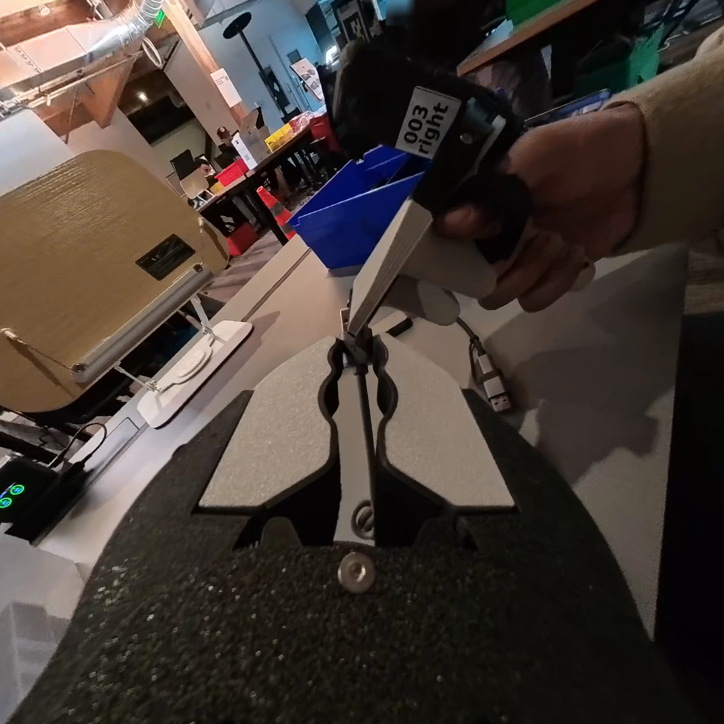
**Question:** Which sits in front relative to the camera, the point at (348, 356) or the point at (262, 487)?
**Answer:** the point at (262, 487)

**Question:** Estimate how far from the lens the point at (257, 282) is.
**Answer:** roughly 710 millimetres

**Question:** Farther one, the point at (675, 52) or the point at (446, 225)?
**Answer:** the point at (675, 52)

**Question:** How far away does the point at (358, 43) sit from the point where this was shot?
**Answer:** roughly 172 millimetres

**Question:** Estimate how far from the lens the point at (551, 153) is.
**Answer:** roughly 158 millimetres

